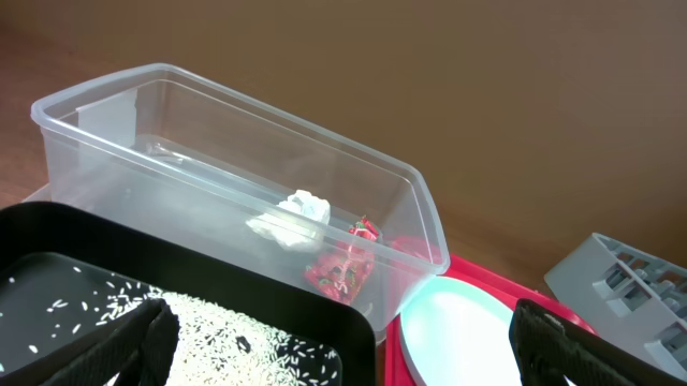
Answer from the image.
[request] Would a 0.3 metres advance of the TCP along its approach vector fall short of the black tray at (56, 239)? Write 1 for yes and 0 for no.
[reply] 0
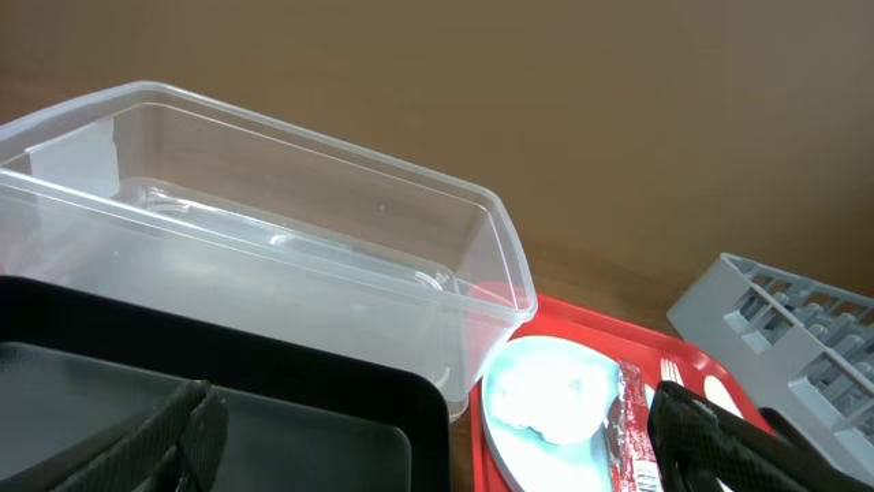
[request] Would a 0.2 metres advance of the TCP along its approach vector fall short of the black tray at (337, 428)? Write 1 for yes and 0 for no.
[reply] 0
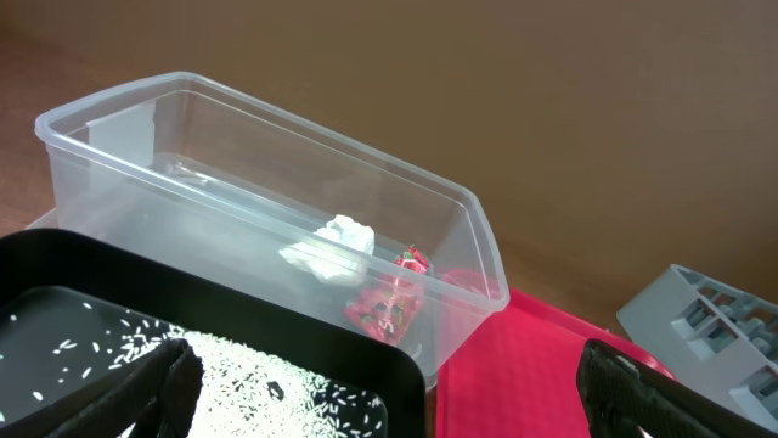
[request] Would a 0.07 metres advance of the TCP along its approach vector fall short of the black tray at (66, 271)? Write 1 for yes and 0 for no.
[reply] 1
